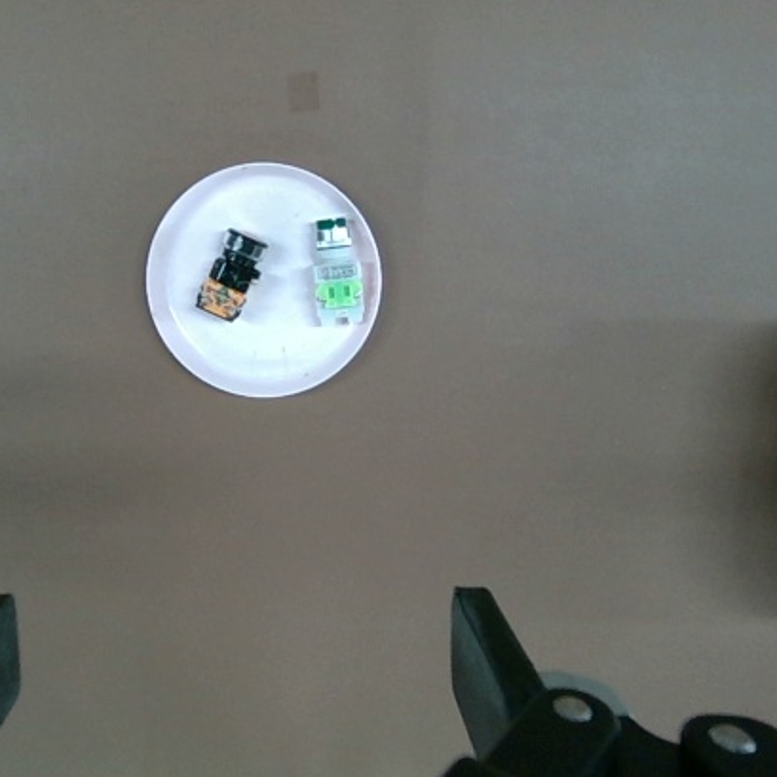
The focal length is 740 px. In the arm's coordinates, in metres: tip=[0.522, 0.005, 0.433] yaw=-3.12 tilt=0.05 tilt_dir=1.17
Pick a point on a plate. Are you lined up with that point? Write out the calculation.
Plate: at (265, 354)
Spot straight below the gripper: (284, 332)
Error right in the picture: about -0.016 m
Error up in the picture: about -0.018 m
Picture right, in the arm's axes = (cos(yaw), sin(yaw)) = (cos(-3.12), sin(-3.12)) = (-1.000, -0.022)
Picture up, in the arm's axes = (-sin(yaw), cos(yaw)) = (0.022, -1.000)
Move = error right * picture right + error up * picture up = -0.016 * (-1.000, -0.022) + (-0.018) * (0.022, -1.000) = (0.016, 0.018) m
Goal = tip + move = (0.522, 0.005) + (0.016, 0.018) = (0.538, 0.023) m
Distance to move = sqrt(0.016^2 + 0.018^2) = 0.024 m
Lined up (within 0.02 m)? 0.024 >= 0.02, so no
